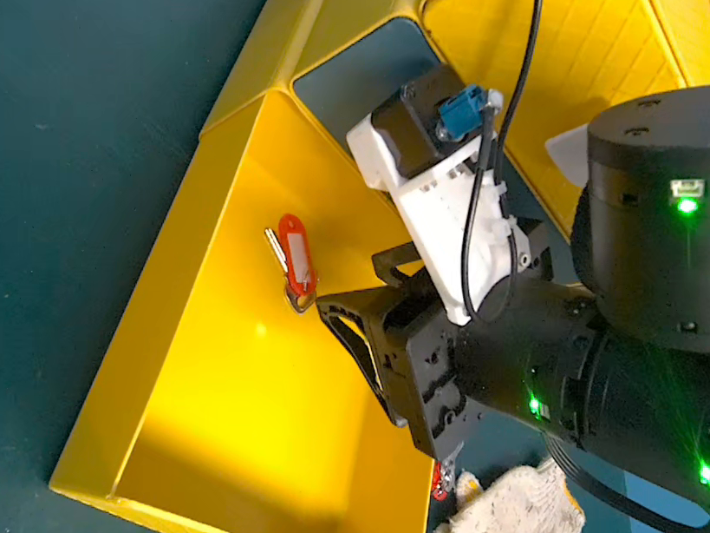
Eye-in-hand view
Tell me the distance from the viewpoint to the point at column 314, row 272.
a) 50 cm b) 35 cm
b)
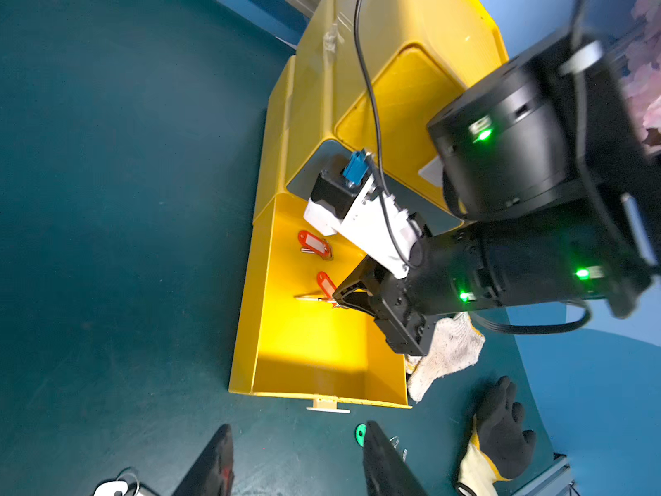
Tell me the distance from the viewpoint to the point at column 83, row 252.
a) 14 cm b) 20 cm
b)
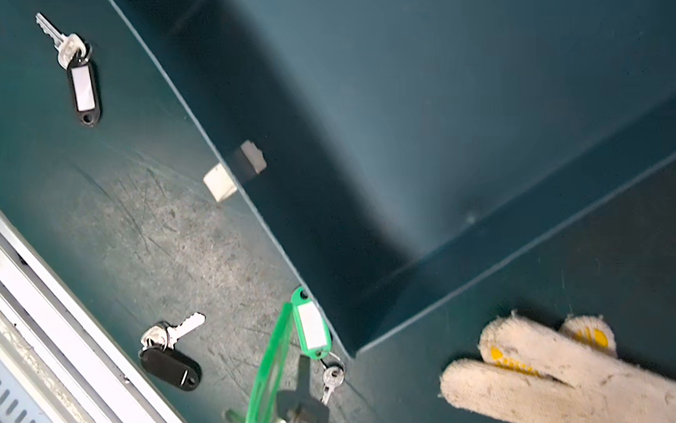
Tell me the distance from the viewpoint to the point at column 611, row 387.
a) 11 cm b) 28 cm c) 17 cm
b)
